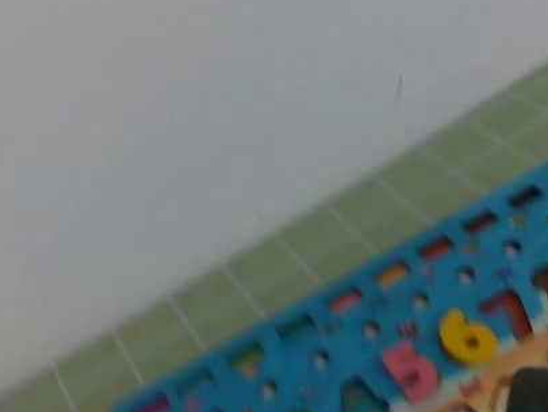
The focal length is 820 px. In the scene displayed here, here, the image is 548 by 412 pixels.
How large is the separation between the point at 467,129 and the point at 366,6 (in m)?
0.16

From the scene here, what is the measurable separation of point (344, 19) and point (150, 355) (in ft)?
0.92

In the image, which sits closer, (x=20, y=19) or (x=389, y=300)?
(x=20, y=19)

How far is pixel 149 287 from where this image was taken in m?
0.63

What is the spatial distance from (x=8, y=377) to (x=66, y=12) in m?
0.27

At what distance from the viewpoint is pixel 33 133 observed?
1.700ft

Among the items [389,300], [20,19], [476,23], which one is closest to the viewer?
[20,19]

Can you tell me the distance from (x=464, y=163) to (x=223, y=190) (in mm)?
199

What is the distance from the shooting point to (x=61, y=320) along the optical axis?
0.60m

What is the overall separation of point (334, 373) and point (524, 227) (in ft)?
0.60

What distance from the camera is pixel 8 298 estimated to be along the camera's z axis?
571 millimetres

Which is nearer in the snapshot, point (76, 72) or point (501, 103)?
point (76, 72)

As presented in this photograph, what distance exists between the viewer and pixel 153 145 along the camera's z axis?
57.1 cm

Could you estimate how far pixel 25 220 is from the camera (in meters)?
0.55

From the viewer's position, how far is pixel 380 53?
2.112 feet

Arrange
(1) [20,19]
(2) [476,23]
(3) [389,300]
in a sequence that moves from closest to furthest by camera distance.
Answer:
(1) [20,19] → (3) [389,300] → (2) [476,23]

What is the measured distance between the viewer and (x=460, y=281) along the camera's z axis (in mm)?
572

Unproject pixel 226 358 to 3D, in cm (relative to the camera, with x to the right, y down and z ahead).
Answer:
(-3.2, 10.4, 56.0)

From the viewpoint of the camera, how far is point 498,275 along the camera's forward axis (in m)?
0.57

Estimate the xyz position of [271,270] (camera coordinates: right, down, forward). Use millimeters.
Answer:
(-2, 49, 627)

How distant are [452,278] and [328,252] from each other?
9.9 cm

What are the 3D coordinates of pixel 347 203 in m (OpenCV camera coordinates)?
(0.059, -0.002, 0.667)

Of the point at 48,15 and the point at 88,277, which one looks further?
the point at 88,277
